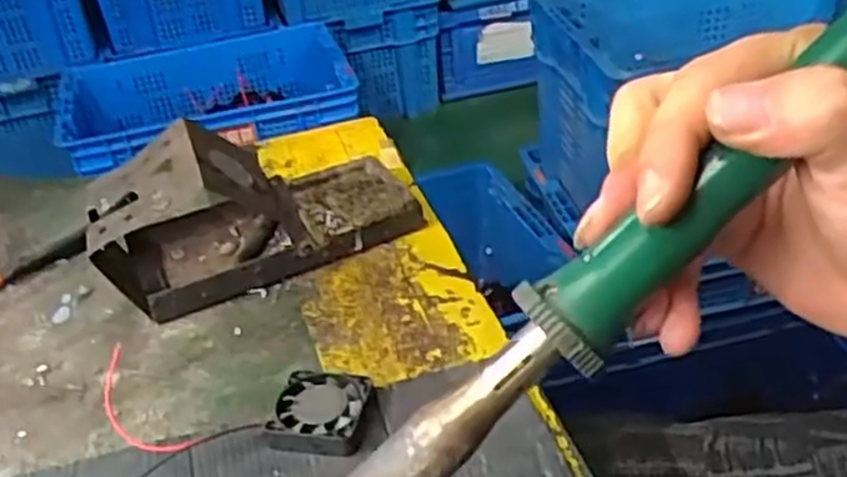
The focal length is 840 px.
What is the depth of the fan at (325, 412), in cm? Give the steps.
Opposite edges: (264, 425), (364, 425)
True size: about 4.4 cm
Size in pixels = 364 - 264 = 100 px
Distance from the camera = focal length * true size / size in pixels = 840 * 4.4 / 100 = 37.0 cm
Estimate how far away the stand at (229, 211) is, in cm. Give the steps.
Opposite edges: (91, 263), (377, 157)
True size: about 17.1 cm
Size in pixels = sqrt((377 - 91)^2 + (263 - 157)^2) = 305 px
Distance from the camera = focal length * true size / size in pixels = 840 * 17.1 / 305 = 47.1 cm
